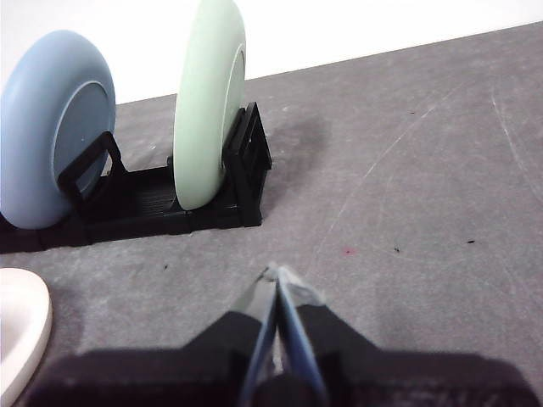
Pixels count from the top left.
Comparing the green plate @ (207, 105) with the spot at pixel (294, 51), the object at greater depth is the spot at pixel (294, 51).
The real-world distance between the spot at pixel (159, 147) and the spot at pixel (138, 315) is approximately 0.329 m.
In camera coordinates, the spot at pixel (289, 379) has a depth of 0.103 m.
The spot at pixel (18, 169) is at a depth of 0.306 m.
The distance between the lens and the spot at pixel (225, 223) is 0.364 m.
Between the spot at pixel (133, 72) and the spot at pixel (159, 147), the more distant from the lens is the spot at pixel (133, 72).
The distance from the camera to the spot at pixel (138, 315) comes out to 0.297 m.
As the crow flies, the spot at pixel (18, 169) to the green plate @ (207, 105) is 0.166 m.
